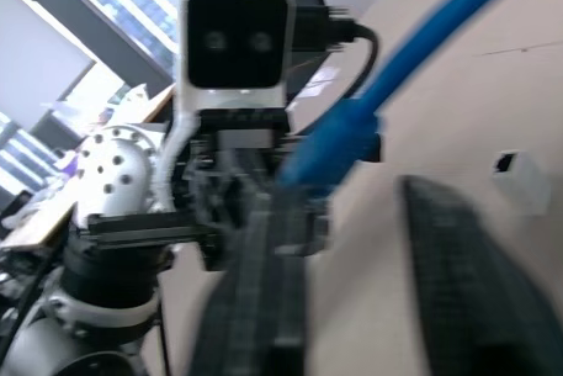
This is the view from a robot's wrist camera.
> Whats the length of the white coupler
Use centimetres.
3.6 centimeters
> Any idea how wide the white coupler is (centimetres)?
2.3 centimeters
